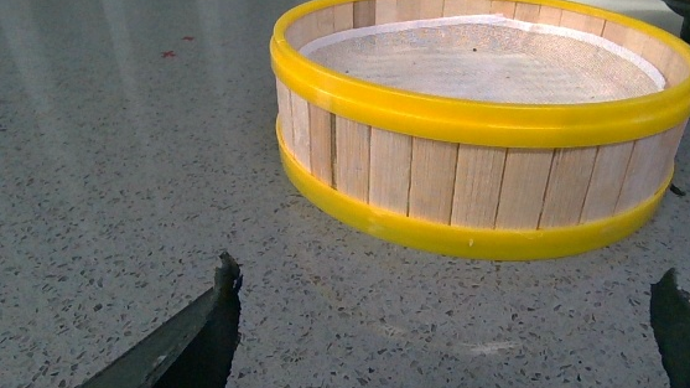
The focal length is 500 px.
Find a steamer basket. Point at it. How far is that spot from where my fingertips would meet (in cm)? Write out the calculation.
Where the fingertips would meet: pixel (439, 298), depth ≈ 10.2 cm
Steamer basket: pixel (447, 175), depth ≈ 18.6 cm
Ahead = object depth - fingertip depth = 18.6 - 10.2 = 8.4 cm
Right of the fingertips ≈ 1.1 cm
Down from the fingertips ≈ -2.8 cm
Distance = sqrt(ahead^2 + right^2 + down^2) = sqrt(8.4^2 + 1.1^2 + (-2.8)^2) = 8.9 cm
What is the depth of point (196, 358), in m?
0.08
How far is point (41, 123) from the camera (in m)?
0.29
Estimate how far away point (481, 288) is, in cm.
19.1
